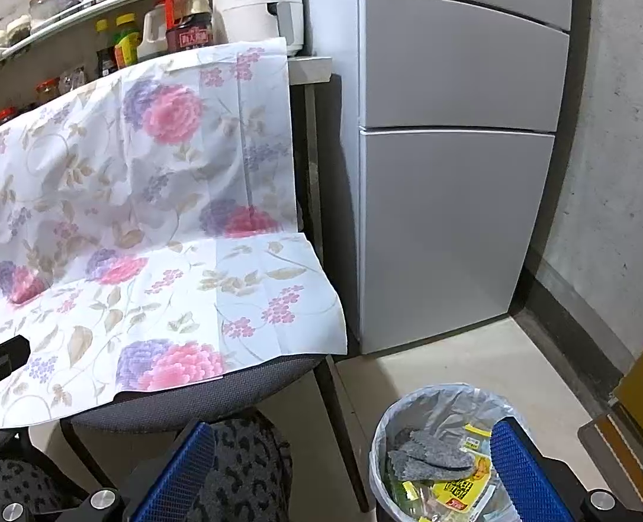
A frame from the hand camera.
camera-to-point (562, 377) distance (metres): 0.84
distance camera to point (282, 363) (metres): 0.39
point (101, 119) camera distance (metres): 0.53
